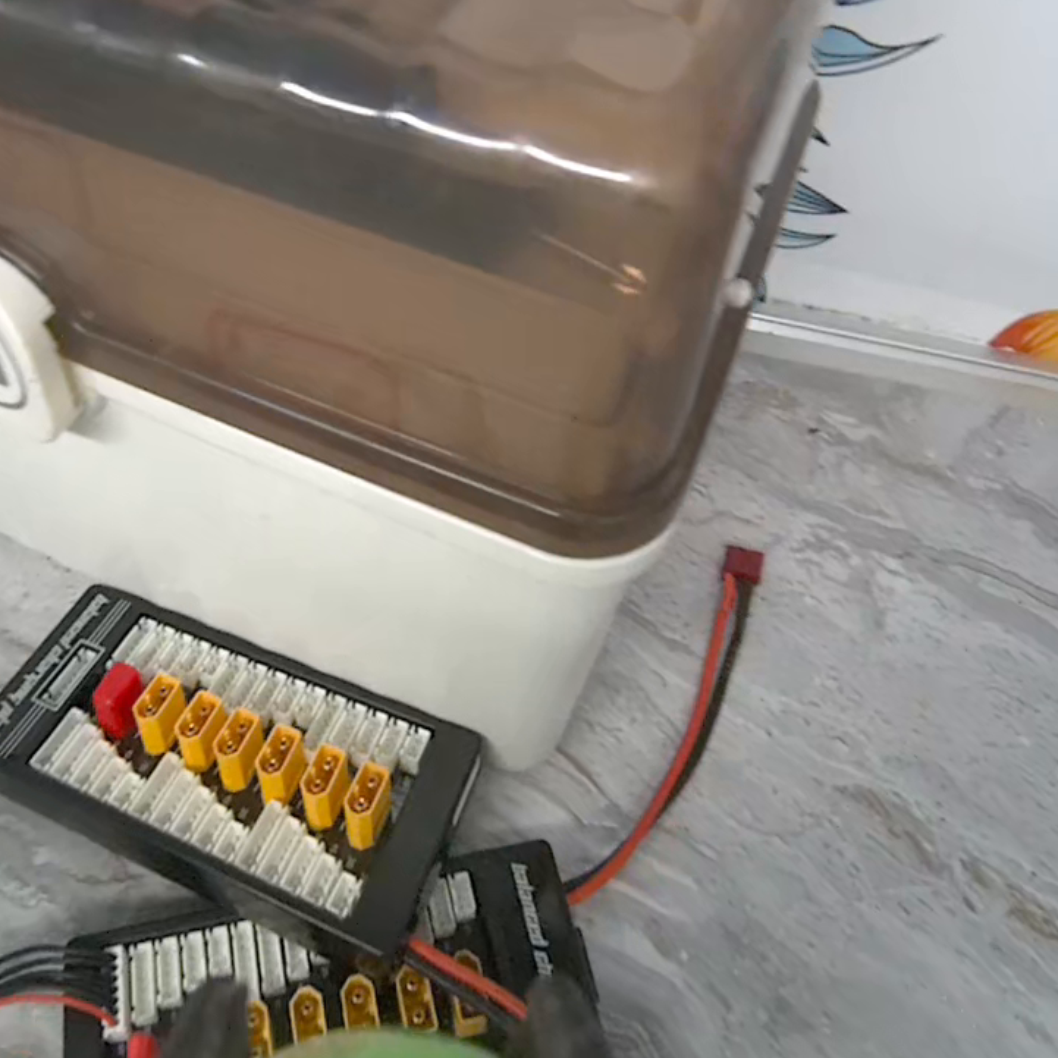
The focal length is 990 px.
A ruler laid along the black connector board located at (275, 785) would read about one hundred thirty-nine millimetres.
